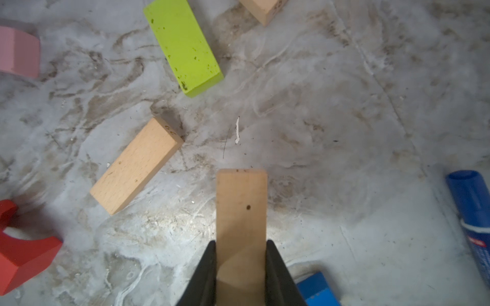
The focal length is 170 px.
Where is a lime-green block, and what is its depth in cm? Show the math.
Position in the image: (169, 15)
Endpoints: (164, 53), (203, 34)
Span in the image = sqrt((203 - 164)^2 + (53 - 34)^2) = 43 px
Real span: about 2.9 cm
Distance from the camera = focal length * real span / span in the image = 170 * 2.9 / 43 = 11.5 cm
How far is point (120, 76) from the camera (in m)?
0.14
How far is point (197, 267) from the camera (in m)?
0.07
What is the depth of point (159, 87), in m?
0.13
